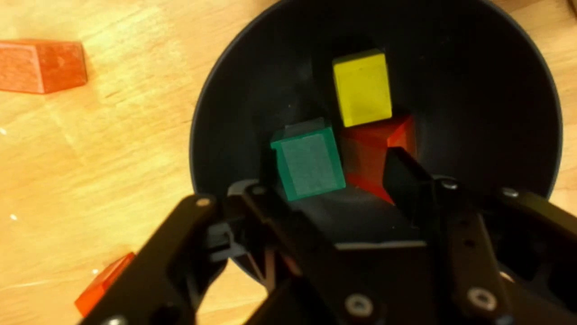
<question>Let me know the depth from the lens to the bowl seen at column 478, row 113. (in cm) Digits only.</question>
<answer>18.4</answer>
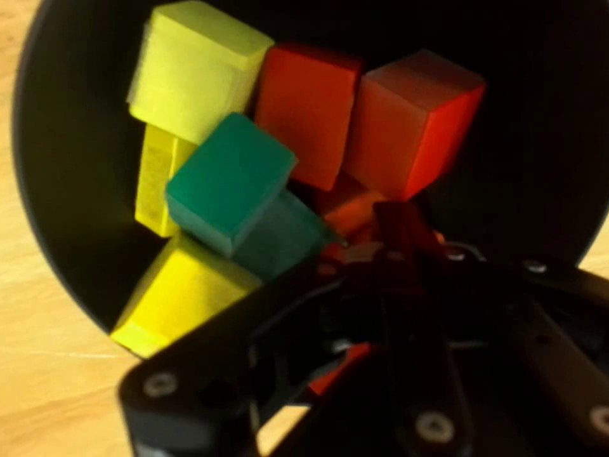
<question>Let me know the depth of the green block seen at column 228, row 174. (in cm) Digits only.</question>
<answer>14.3</answer>
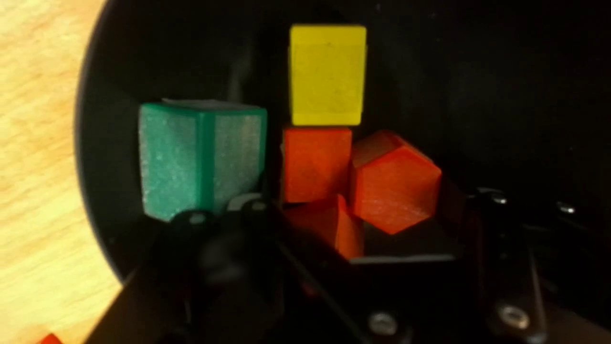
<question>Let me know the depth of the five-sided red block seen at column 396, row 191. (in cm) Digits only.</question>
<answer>14.3</answer>
